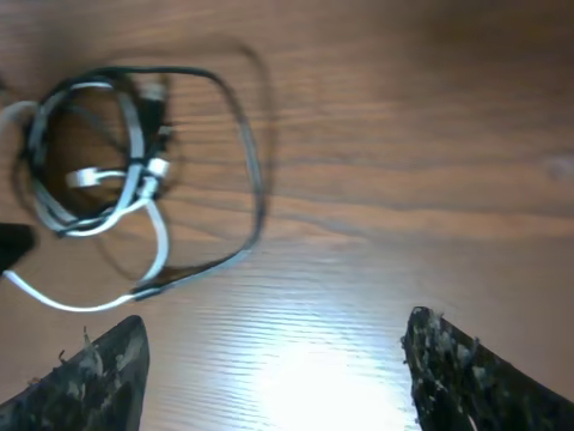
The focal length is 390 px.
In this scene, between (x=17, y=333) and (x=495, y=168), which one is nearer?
(x=495, y=168)

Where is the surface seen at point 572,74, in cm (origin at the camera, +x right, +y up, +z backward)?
(15.7, 7.8, -22.1)

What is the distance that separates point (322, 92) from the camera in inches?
10.05

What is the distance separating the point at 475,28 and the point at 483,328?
178 millimetres

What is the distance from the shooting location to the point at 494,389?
2.50 inches

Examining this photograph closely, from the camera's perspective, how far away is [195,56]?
276mm

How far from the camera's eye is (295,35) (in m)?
0.257

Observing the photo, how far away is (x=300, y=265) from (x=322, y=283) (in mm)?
19

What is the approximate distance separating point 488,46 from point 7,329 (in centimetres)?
43.6

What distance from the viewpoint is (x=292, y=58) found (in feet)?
0.849

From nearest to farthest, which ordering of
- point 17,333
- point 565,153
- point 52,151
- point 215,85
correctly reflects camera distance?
point 565,153 → point 215,85 → point 52,151 → point 17,333

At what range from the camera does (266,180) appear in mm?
268

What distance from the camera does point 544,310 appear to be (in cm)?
23.1

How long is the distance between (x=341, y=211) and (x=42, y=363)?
29.3cm

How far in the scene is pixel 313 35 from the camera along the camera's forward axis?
25.4 cm

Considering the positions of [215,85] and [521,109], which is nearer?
[521,109]

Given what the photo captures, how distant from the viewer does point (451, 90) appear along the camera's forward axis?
23.6 cm

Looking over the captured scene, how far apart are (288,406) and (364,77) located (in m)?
0.228

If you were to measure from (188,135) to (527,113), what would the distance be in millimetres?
217

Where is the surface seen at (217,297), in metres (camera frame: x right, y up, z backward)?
(-0.052, -0.060, -0.282)

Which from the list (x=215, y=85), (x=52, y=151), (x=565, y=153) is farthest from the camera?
(x=52, y=151)

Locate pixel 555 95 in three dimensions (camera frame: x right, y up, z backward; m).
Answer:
(0.150, 0.067, -0.223)

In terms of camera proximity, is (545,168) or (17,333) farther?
(17,333)
